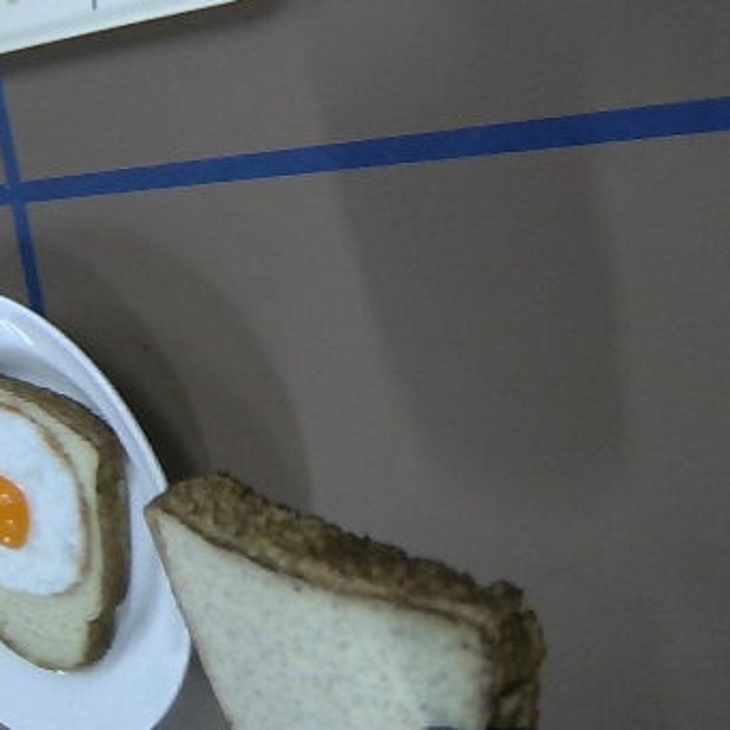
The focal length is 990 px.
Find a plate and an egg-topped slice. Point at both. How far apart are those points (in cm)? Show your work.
Plate: at (97, 709), depth: about 46.7 cm
Egg-topped slice: at (20, 491), depth: about 45.6 cm
Gap in the image plane: about 11.1 cm
Depth gap = 46.7 - 45.6 = 1.1 cm
Total distance = sqrt(gap in the image plane^2 + depth gap^2) = sqrt(11.1^2 + 1.1^2) = 11.2 cm
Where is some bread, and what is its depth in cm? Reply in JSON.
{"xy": [343, 645], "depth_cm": 15.8}
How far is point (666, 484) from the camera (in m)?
0.33
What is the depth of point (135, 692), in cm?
45.0
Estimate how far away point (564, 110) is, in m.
0.32
